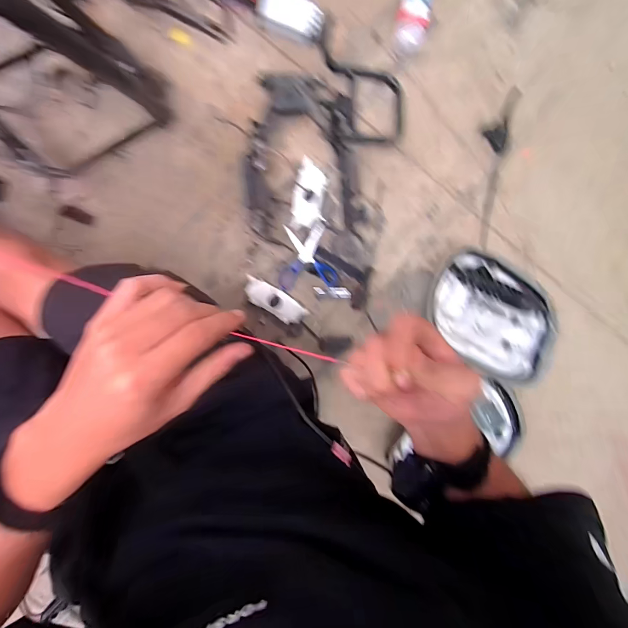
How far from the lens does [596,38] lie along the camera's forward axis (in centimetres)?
80.3

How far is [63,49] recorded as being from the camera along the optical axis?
41.1 cm

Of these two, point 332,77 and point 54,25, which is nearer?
point 54,25

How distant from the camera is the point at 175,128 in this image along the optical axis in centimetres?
70.5

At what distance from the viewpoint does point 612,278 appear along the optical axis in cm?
90.2

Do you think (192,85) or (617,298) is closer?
(192,85)

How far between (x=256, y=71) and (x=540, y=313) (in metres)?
0.855

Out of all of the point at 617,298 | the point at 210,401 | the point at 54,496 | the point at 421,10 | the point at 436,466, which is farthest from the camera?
the point at 617,298

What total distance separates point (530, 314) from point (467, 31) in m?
0.662

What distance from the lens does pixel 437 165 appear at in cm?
79.8

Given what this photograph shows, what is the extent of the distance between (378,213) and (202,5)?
542 mm

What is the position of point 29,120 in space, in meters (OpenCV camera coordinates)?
(-0.548, -0.372, 0.659)

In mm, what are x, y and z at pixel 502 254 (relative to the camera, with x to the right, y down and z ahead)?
(476, -149, 866)

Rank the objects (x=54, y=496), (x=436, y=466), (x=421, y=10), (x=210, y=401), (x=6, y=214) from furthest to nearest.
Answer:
(x=421, y=10) → (x=6, y=214) → (x=210, y=401) → (x=436, y=466) → (x=54, y=496)

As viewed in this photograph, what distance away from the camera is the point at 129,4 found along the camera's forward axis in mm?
641

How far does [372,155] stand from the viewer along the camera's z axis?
2.482ft

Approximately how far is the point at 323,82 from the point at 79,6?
17.82 inches

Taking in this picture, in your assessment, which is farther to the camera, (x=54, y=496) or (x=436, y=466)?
(x=436, y=466)

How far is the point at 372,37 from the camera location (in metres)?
0.733

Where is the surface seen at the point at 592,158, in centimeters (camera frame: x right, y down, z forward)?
(68.6, -38.3, 84.3)

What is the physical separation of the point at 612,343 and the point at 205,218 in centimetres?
105.8

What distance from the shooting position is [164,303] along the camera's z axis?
0.230 metres

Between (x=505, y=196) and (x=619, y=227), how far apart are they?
317 mm
